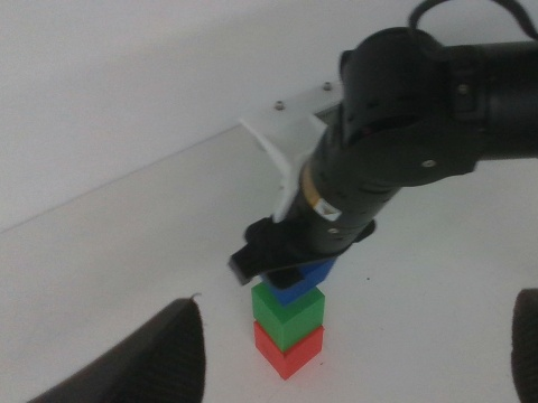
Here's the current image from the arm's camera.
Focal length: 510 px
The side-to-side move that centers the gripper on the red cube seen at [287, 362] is 6 cm to the left.
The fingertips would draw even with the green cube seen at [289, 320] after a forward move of 28 cm.
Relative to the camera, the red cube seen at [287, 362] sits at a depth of 50 cm.
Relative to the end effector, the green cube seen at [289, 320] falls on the left.
